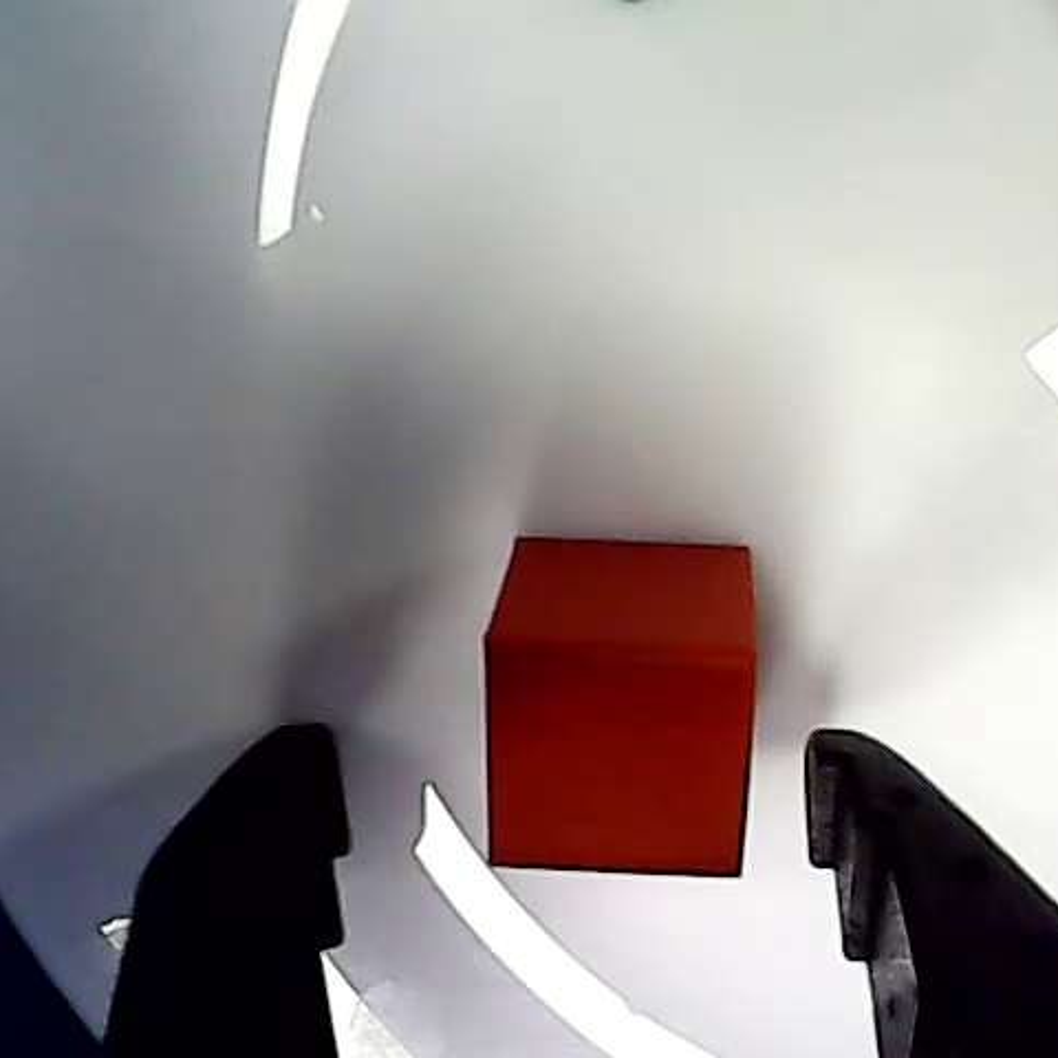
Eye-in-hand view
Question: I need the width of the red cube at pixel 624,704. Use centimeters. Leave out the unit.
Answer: 2.0

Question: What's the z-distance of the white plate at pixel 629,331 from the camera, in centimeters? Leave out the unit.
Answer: 9.7

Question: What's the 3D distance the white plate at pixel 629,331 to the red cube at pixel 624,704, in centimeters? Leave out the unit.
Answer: 3.0

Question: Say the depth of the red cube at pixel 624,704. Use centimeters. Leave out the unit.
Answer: 8.9

